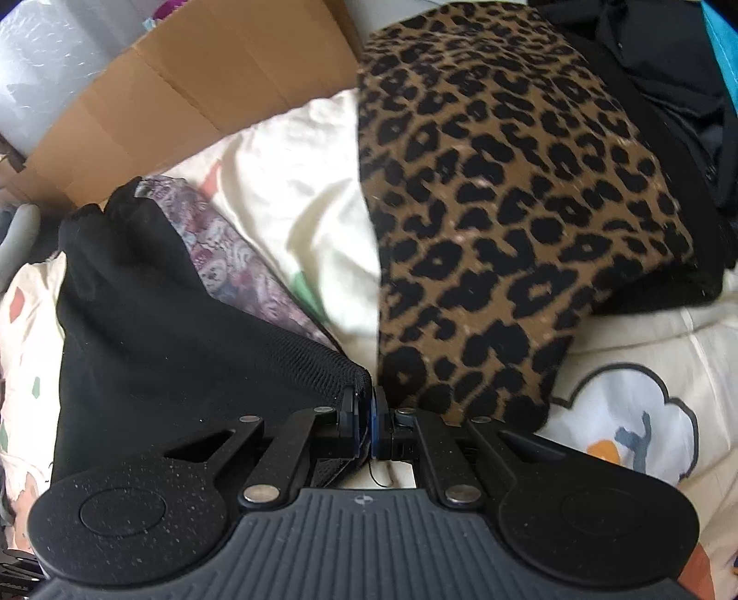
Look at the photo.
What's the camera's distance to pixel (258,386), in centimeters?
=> 17.9 centimeters, roughly.
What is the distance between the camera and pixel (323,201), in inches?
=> 10.6 inches or so.
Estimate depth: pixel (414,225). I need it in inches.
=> Pixel (414,225) sits about 7.5 inches away.
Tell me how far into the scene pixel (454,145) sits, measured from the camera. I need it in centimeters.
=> I'd estimate 17.2 centimeters.
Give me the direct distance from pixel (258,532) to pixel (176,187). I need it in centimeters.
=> approx 43.2 centimeters
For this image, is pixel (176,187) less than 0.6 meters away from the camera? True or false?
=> True
